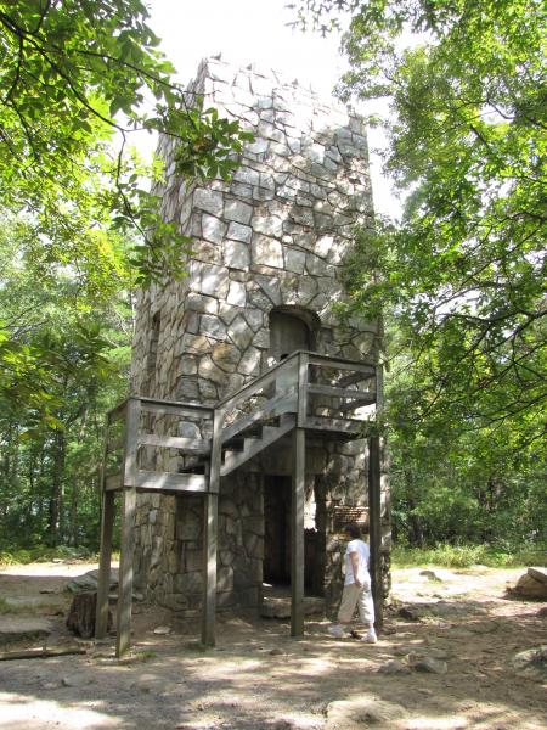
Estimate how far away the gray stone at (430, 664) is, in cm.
565.2
